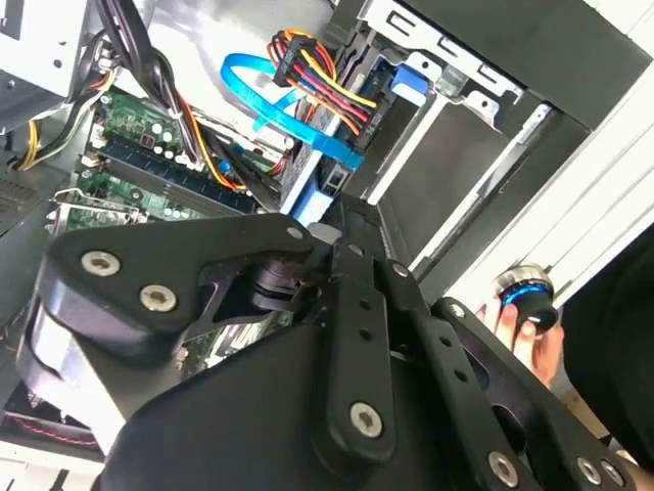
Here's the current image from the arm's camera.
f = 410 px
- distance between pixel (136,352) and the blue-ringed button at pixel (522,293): 18 inches.
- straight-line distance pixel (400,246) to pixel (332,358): 9 inches.
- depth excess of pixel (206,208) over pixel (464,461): 12 inches.
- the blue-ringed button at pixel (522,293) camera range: 17 inches.
